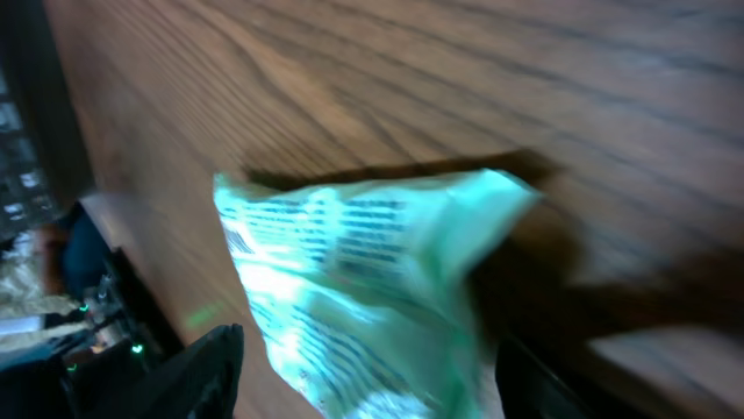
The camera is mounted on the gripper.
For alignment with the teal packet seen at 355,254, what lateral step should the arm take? Left by 3 mm.
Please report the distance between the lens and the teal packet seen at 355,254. 93 mm.
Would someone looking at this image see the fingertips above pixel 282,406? Yes.
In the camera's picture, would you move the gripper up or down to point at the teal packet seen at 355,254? Up.
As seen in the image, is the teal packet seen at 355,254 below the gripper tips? No.
